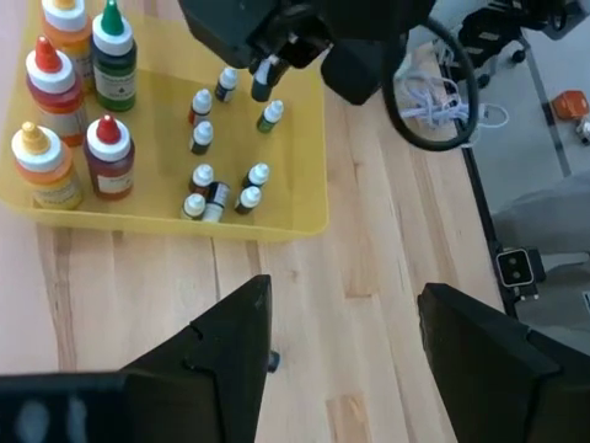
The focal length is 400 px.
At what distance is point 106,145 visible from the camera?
0.280 metres

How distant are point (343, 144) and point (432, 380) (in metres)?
0.290

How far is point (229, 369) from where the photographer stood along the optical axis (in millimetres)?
65

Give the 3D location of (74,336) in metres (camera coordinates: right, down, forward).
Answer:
(-0.177, 0.092, 0.326)

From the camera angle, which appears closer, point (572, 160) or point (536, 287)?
point (536, 287)

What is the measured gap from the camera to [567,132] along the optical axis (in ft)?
7.082

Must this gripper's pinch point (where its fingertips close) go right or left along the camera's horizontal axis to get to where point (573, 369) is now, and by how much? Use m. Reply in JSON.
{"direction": "right", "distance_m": 0.028}

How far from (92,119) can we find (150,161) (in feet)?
0.206

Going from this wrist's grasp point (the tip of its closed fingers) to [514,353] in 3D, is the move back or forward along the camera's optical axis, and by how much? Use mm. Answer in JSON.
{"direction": "back", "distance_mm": 44}

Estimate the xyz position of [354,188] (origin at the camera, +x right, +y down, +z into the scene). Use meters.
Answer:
(0.070, -0.038, 0.467)

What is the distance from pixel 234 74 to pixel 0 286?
0.270 metres

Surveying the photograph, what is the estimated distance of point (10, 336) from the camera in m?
0.311

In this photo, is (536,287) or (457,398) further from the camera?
(536,287)

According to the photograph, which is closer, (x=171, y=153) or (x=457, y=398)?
(x=457, y=398)

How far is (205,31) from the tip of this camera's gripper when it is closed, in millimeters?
192

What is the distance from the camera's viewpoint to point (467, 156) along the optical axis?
1.814ft

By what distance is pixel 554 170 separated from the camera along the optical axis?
202.8 cm

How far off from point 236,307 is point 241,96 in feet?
1.291

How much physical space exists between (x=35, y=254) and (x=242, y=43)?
0.244m

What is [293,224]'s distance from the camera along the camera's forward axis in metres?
0.425

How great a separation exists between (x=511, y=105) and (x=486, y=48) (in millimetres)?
1542

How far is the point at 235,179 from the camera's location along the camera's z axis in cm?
41.4

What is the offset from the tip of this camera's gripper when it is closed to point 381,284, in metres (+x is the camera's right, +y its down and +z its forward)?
(0.083, 0.051, 0.336)

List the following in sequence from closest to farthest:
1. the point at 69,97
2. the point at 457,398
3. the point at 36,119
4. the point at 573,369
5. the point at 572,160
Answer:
the point at 573,369
the point at 457,398
the point at 69,97
the point at 36,119
the point at 572,160

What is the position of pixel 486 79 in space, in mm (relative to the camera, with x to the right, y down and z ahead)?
(948, -704, 1925)

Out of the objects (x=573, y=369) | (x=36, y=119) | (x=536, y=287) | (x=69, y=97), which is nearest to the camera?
(x=573, y=369)

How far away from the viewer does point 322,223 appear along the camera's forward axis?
1.196 feet
